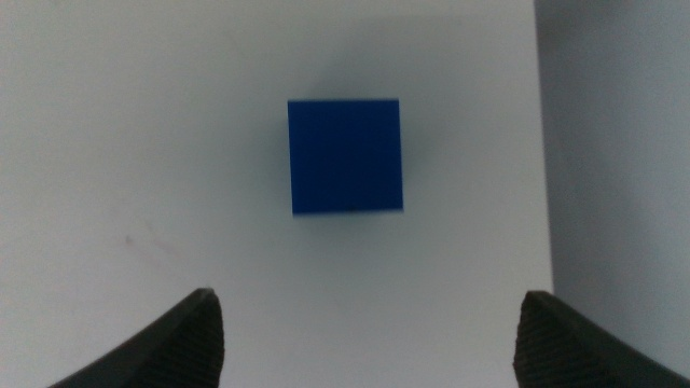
**To grasp the blue cube seen at [345, 156], what opening width is needed, in centimetres? Roughly is fine.**
5

**Need depth of the blue cube seen at [345, 156] from the camera. Report lengths in centimetres. Roughly is fine.**
22

